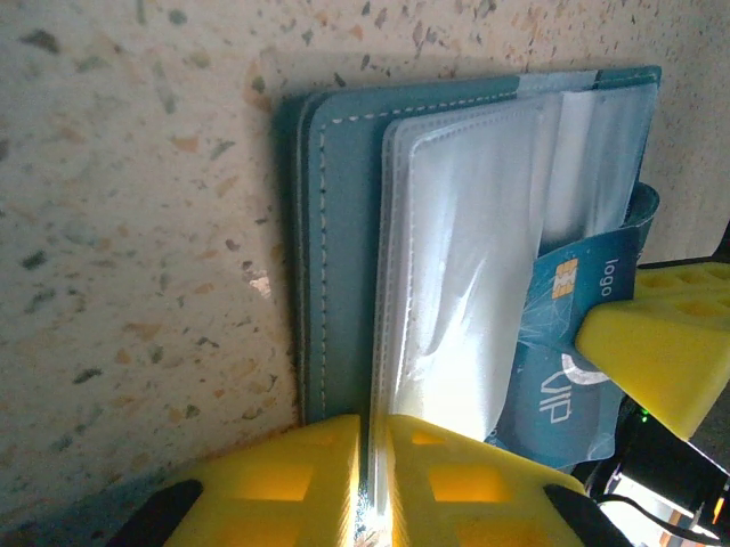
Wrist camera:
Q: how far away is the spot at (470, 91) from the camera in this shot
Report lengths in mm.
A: Measured from the camera, the spot at (470, 91) is 81 millimetres away.
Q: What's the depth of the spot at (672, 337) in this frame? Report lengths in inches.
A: The range from the camera to the spot at (672, 337) is 4.6 inches.
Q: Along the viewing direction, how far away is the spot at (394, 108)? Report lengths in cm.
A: The z-distance from the camera to the spot at (394, 108) is 6.7 centimetres.
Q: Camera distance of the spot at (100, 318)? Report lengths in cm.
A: From where the picture was taken, the spot at (100, 318) is about 5.3 centimetres away.
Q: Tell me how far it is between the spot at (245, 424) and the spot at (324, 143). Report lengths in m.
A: A string stretched from the spot at (245, 424) to the spot at (324, 143) would measure 0.048 metres.
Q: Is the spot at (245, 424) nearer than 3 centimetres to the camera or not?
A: nope
